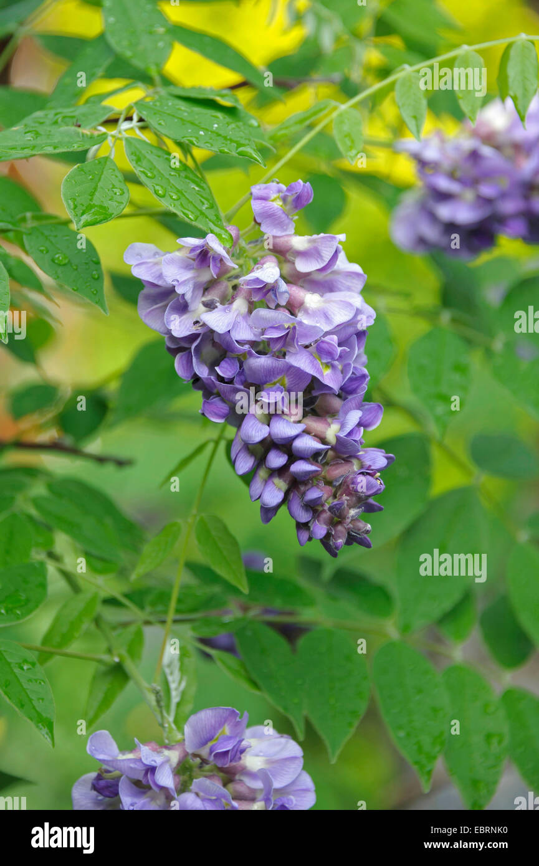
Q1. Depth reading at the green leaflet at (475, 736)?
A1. It's 14.6 inches away.

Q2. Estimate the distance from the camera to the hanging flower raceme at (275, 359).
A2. It's 11.1 inches away.

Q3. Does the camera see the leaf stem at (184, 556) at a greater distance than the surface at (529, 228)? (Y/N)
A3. N.

